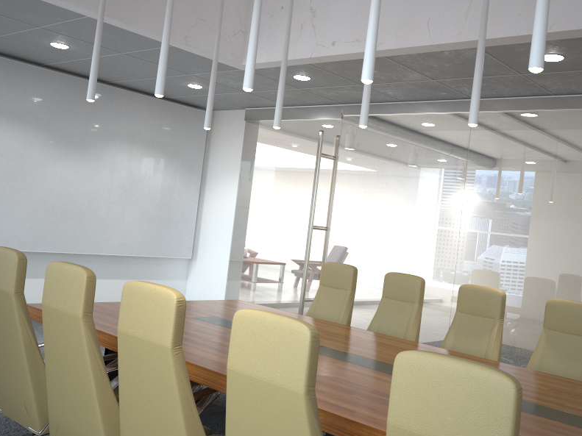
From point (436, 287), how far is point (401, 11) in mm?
3471

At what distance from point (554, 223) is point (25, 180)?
21.9 feet

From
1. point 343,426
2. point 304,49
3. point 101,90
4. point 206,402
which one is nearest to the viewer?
point 343,426

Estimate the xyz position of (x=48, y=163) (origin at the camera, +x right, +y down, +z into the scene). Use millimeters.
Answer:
(-3303, -743, 9001)

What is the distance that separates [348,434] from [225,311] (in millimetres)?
3076

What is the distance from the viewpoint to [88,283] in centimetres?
354

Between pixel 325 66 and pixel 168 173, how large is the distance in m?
4.22

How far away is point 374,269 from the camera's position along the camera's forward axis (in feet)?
28.2

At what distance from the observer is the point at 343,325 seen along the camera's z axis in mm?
5933

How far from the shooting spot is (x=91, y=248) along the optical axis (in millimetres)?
9595

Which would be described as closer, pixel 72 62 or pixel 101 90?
pixel 72 62

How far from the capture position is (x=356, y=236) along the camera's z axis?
883 centimetres

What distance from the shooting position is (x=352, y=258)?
348 inches

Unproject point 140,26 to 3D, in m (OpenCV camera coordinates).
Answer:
(-1.48, -1.88, 6.42)

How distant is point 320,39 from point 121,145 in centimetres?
430

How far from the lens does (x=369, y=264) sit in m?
8.65

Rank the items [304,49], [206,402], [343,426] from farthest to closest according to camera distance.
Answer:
[304,49]
[206,402]
[343,426]

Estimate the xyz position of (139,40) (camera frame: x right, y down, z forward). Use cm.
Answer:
(-160, -188, 693)

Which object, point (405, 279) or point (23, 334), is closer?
point (23, 334)

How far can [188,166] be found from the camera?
424 inches

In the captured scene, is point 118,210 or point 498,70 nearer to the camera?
point 498,70

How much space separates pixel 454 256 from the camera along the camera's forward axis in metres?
7.82

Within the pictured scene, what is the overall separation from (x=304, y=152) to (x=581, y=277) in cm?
430
